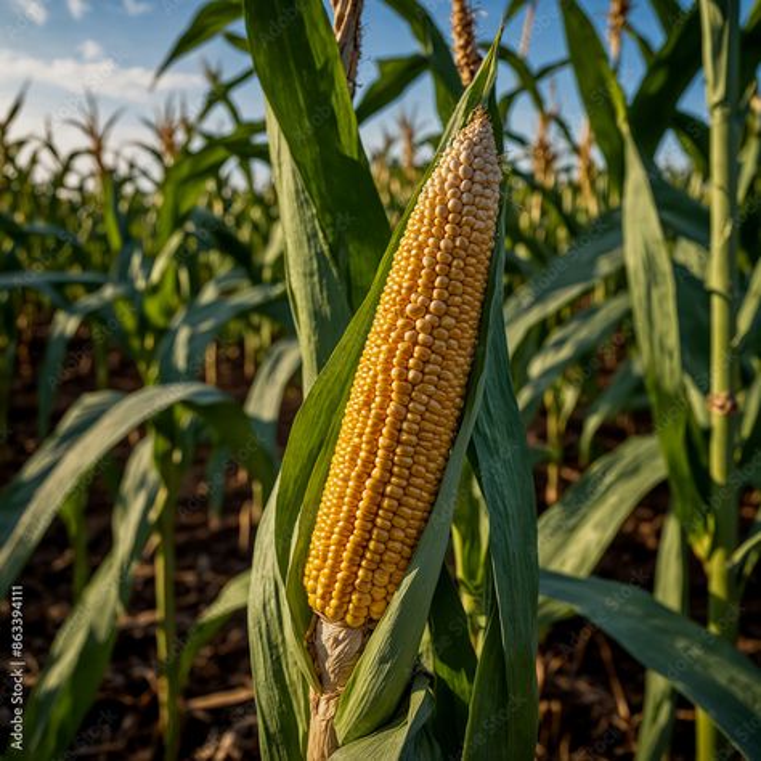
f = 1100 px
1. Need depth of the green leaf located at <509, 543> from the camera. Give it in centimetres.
43.6
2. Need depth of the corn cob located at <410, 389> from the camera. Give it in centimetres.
41.8
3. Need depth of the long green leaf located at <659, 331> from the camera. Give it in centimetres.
62.8
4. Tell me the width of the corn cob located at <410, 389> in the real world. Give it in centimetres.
4.2
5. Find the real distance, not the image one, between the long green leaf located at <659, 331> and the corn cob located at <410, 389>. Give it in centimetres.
25.9
